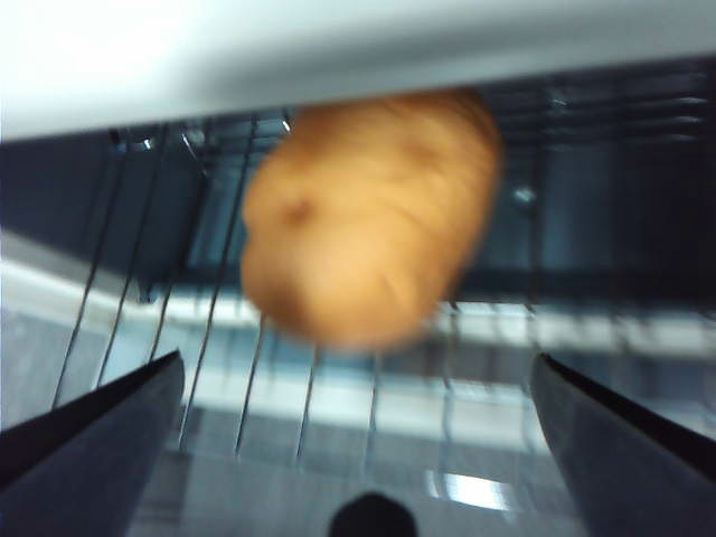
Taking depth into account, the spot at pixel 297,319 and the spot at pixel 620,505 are 8 cm apart.
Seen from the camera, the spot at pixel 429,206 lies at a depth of 12 cm.
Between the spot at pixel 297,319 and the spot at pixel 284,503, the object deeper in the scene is the spot at pixel 284,503.
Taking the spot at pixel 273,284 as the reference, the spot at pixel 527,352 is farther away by 7 cm.
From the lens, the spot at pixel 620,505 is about 10 cm away.
